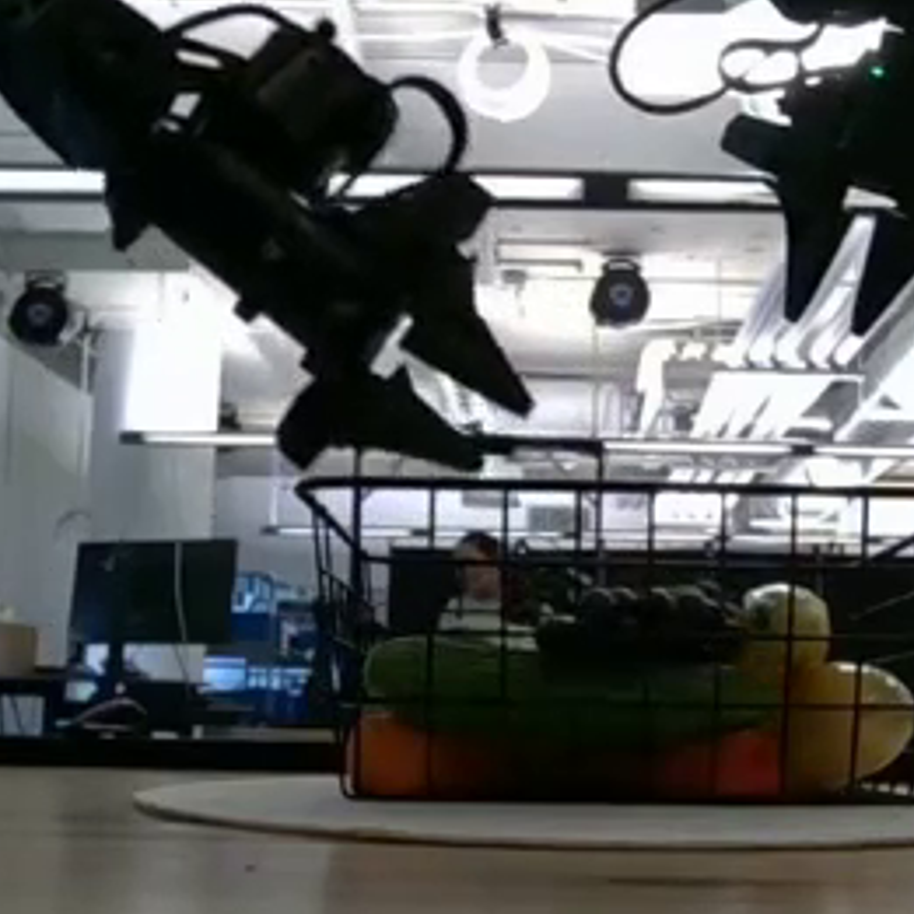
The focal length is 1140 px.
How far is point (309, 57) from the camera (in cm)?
57.8
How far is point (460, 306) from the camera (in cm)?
56.0
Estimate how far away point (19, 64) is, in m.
0.511
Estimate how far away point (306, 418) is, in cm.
61.0
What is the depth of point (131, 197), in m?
0.536
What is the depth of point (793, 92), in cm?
64.6
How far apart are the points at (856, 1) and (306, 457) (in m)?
0.384
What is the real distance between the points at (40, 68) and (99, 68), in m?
0.026
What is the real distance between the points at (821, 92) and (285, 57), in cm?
29.1
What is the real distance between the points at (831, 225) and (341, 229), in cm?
25.8
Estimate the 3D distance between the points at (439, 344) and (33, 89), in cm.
21.6
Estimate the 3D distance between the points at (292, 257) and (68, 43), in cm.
12.8
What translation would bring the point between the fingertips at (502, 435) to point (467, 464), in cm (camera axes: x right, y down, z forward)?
-1.9, 1.3, 1.4
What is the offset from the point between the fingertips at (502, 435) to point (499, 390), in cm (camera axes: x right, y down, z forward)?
0.0, -1.7, -3.3
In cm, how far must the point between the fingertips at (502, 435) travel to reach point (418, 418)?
5.0
